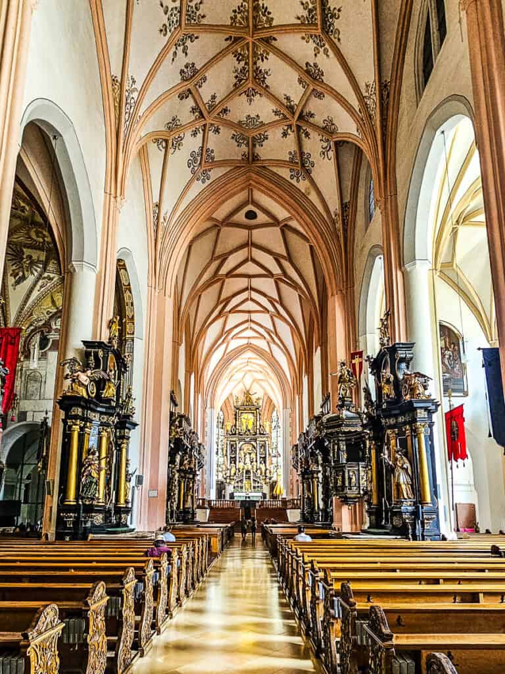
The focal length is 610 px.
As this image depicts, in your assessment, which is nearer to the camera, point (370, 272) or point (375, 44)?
point (375, 44)

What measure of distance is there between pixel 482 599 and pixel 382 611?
5.16ft

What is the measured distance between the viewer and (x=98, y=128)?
42.9 feet

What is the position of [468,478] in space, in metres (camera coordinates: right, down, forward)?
(7.62, 4.97, 21.45)

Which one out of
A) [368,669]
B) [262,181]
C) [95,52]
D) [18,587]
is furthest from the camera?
[262,181]

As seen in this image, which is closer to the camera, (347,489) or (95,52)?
(95,52)

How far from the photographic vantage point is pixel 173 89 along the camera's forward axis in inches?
613

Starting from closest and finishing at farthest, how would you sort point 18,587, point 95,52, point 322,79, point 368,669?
1. point 368,669
2. point 18,587
3. point 95,52
4. point 322,79

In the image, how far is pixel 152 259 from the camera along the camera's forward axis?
18.5m

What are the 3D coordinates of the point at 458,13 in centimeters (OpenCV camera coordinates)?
(320, -502, 945)

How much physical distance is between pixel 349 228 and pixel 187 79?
6.37m

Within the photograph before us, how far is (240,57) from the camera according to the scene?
1617cm

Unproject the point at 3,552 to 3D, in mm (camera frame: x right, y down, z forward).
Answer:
(-2955, 2557, 7223)

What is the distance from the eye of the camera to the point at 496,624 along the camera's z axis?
3.38 meters

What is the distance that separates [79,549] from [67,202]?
730 centimetres

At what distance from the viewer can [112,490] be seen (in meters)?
13.6

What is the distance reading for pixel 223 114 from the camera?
18.0 meters

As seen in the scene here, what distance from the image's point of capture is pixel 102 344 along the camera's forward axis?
12.0 meters

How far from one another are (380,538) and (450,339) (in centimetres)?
1210

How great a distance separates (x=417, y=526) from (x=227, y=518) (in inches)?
911

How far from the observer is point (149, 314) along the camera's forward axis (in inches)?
714

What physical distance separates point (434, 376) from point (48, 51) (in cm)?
913
